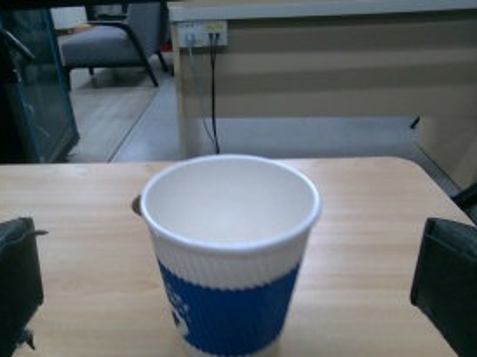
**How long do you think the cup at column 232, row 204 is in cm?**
10.2cm

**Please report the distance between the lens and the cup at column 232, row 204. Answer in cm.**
20.9cm

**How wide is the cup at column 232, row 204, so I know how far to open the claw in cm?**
6.4cm

